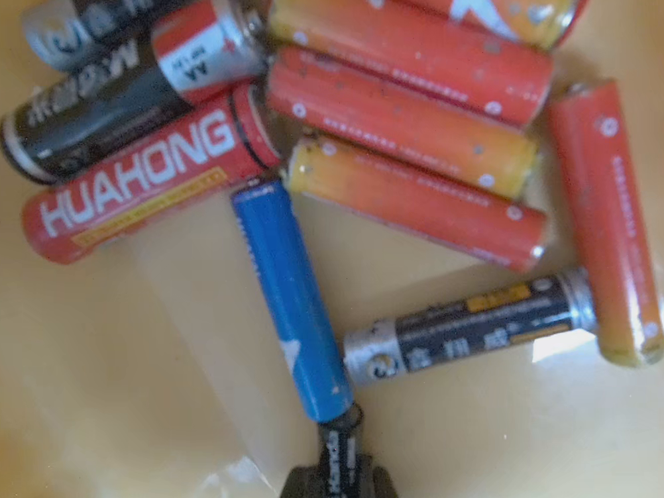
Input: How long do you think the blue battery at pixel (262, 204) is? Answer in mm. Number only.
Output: 42
